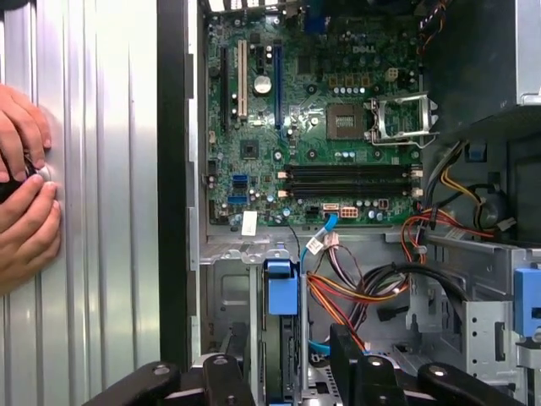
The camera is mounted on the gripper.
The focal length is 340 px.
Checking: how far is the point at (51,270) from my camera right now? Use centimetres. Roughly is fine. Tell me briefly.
Seen from the camera, the point at (51,270) lies at a depth of 40 cm.
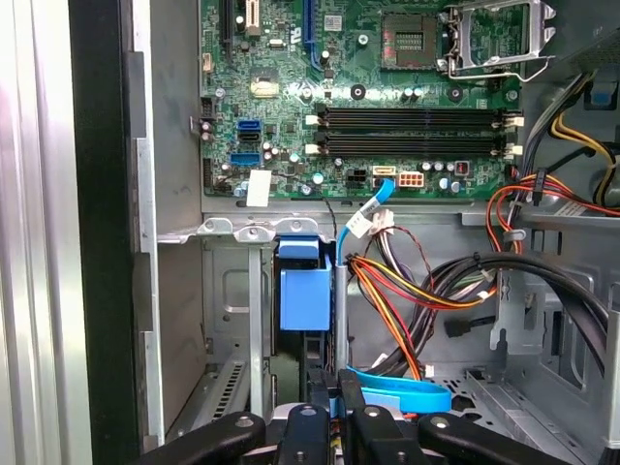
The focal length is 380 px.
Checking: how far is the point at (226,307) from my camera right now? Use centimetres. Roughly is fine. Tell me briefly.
Seen from the camera, the point at (226,307) lies at a depth of 32 cm.
